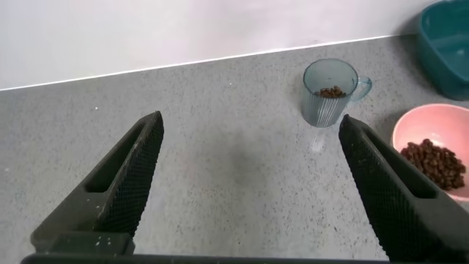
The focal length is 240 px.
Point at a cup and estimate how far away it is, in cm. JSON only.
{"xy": [330, 72], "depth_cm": 41.6}
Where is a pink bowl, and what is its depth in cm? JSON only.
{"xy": [435, 122], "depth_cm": 38.4}
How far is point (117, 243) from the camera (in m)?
0.060
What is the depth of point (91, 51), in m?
0.565
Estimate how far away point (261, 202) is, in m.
0.415
